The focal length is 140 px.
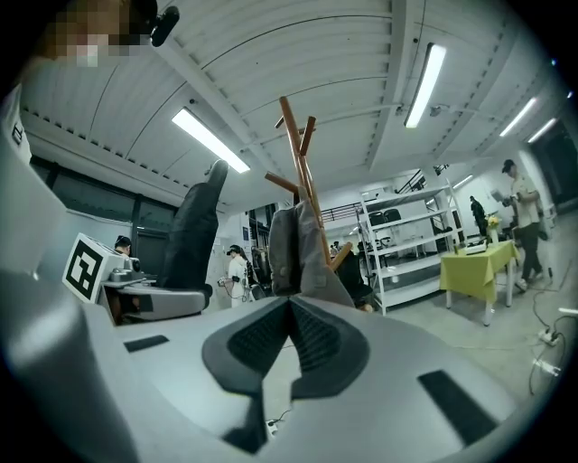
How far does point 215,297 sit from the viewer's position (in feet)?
7.094

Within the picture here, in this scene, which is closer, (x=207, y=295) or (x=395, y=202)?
(x=207, y=295)

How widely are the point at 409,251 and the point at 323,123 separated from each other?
526.9 centimetres

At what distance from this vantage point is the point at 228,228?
3.647 metres

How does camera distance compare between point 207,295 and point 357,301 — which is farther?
point 357,301

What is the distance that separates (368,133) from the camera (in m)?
1.740

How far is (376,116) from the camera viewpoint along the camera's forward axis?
140.6 centimetres

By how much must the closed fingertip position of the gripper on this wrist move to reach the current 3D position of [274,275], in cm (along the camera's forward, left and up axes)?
(12.1, 2.1, -2.5)

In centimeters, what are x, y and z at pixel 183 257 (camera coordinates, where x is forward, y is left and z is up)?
(13.8, 12.8, -3.3)

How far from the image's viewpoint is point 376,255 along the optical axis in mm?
1848

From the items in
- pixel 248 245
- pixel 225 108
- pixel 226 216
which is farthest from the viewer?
pixel 248 245

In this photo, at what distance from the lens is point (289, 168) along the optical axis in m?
2.471

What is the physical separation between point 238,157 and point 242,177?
3.274 ft

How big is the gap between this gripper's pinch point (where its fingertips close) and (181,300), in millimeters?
109

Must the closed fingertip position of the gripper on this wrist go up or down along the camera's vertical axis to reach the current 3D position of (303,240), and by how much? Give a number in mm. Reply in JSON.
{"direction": "up", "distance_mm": 35}

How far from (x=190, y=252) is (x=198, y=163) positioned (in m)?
2.423

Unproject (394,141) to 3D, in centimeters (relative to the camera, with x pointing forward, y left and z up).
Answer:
(189.6, -192.1, 163.7)

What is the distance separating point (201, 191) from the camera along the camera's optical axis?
0.167m

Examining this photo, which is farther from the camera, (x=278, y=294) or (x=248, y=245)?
(x=248, y=245)

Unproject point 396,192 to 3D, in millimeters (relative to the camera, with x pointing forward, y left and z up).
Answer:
(6213, -5763, 2067)

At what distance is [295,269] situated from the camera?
23.5cm

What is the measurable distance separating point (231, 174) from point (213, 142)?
1118 millimetres

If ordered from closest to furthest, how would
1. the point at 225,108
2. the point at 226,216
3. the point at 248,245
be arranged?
1. the point at 225,108
2. the point at 226,216
3. the point at 248,245

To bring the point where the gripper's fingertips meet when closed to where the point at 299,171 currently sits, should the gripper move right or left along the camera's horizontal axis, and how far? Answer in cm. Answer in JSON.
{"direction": "right", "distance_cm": 2.9}

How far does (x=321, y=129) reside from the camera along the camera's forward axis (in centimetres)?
166.7

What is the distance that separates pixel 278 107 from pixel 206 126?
2.732 feet

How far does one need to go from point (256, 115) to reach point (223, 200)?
7.831 feet
